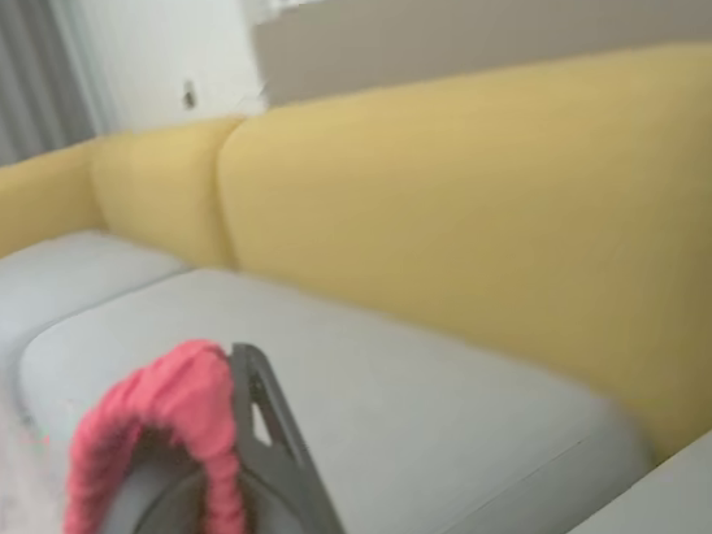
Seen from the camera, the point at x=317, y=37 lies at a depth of 1626 mm.
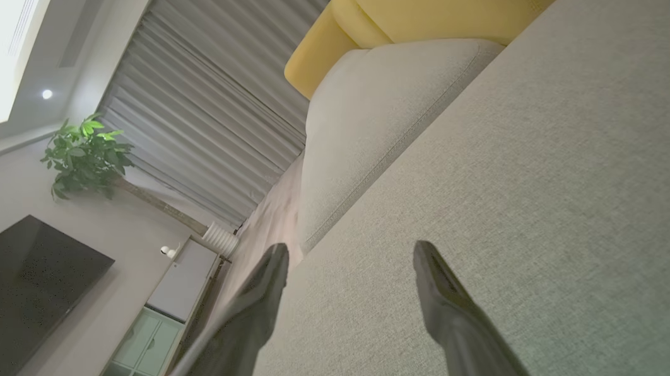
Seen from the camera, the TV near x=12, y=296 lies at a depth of 1939 mm.
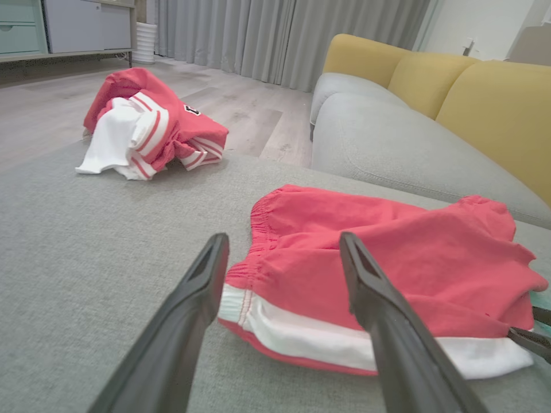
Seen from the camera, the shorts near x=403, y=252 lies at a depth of 231 mm.
